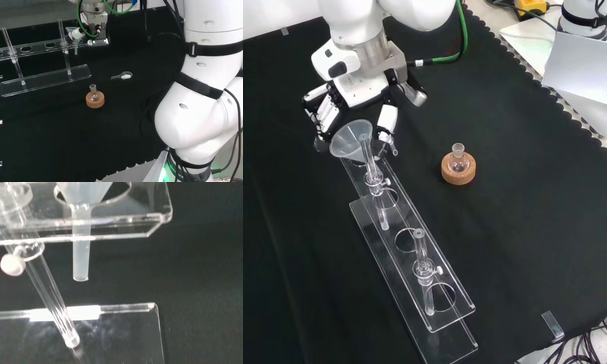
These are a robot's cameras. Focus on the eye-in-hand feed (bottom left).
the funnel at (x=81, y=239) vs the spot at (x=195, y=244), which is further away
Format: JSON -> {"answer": "spot at (x=195, y=244)"}
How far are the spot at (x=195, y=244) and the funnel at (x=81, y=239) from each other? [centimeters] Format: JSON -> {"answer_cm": 29.5}
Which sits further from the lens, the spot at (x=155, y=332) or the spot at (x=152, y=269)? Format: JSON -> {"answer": "spot at (x=152, y=269)"}
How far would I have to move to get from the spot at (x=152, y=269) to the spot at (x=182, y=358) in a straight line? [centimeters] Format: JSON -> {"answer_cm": 13.9}
